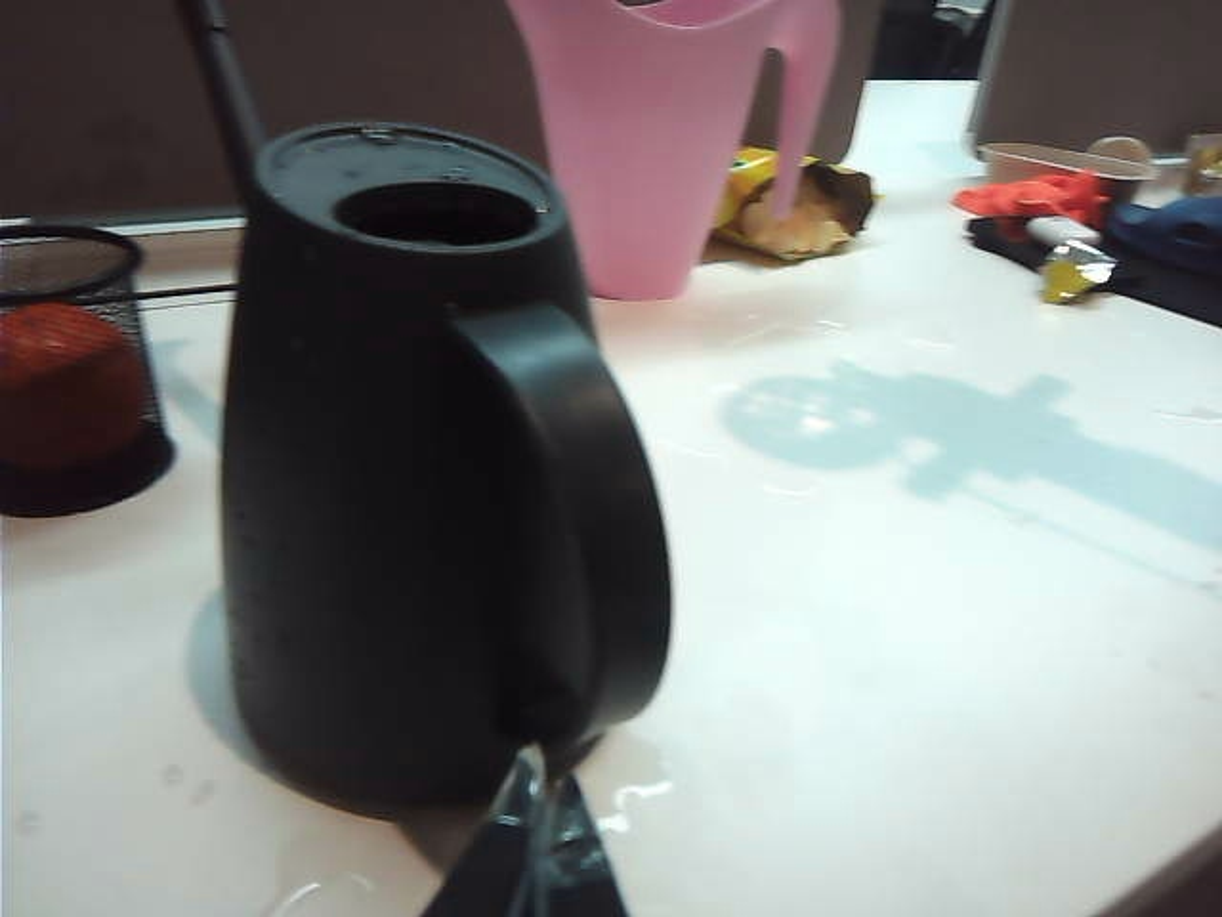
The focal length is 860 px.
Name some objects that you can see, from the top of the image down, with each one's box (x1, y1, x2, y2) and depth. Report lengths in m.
pink plastic pitcher: [508, 0, 840, 300]; 0.555 m
black watering can: [179, 0, 670, 816]; 0.219 m
beige plastic bowl: [980, 143, 1157, 203]; 0.906 m
yellow foil wrapper: [714, 147, 873, 260]; 0.803 m
red cloth: [953, 172, 1109, 229]; 0.894 m
black mesh cup: [0, 225, 174, 516]; 0.362 m
yellow foil wrapper: [1041, 241, 1117, 304]; 0.703 m
red ball: [0, 302, 145, 470]; 0.353 m

